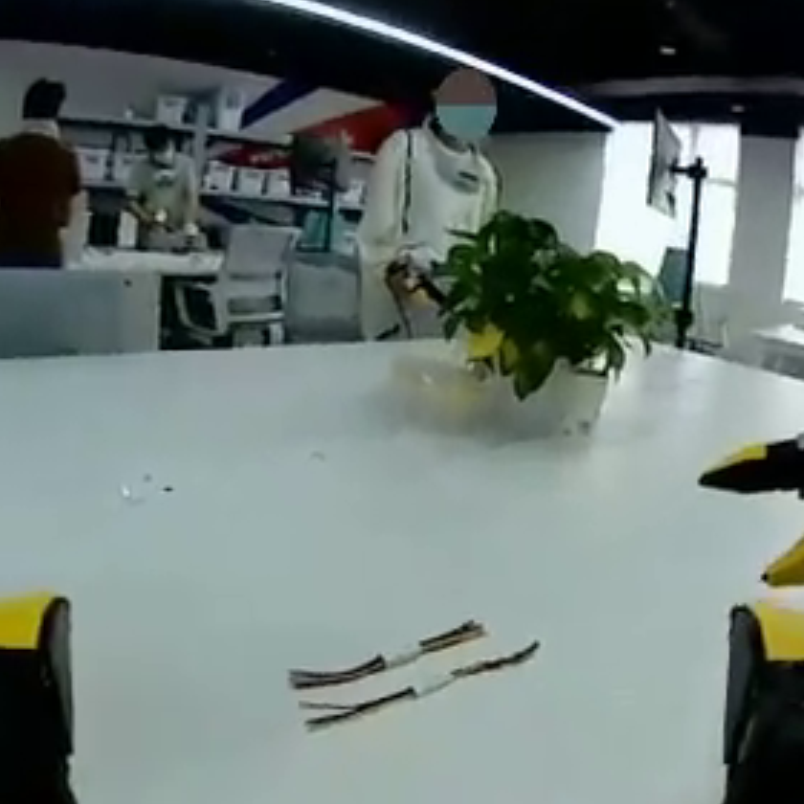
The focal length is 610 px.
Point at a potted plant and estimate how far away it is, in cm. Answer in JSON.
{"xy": [547, 311], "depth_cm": 86.2}
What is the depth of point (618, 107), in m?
5.696
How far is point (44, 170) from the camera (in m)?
2.071
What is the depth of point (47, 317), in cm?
104.0
